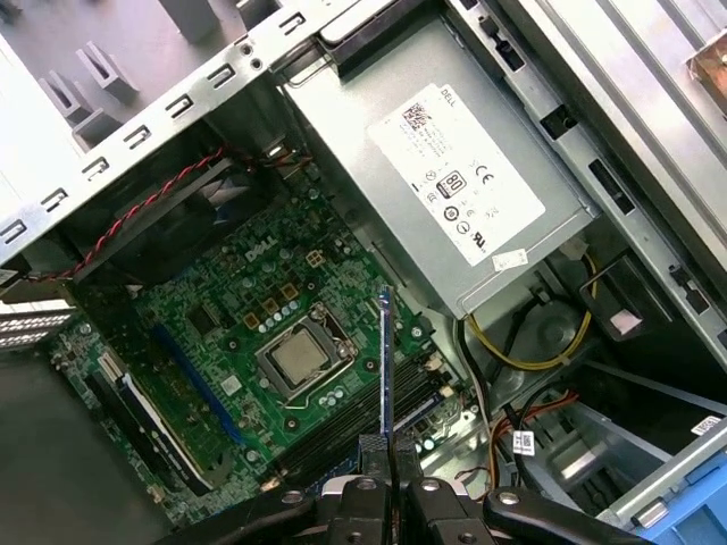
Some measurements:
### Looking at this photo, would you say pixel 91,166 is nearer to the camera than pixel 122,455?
Yes.

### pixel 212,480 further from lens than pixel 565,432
No.

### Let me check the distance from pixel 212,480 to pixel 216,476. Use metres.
0.008

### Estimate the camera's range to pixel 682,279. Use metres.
0.191

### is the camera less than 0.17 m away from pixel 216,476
No.

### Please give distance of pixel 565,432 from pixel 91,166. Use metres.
0.354

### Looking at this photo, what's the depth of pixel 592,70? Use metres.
0.183

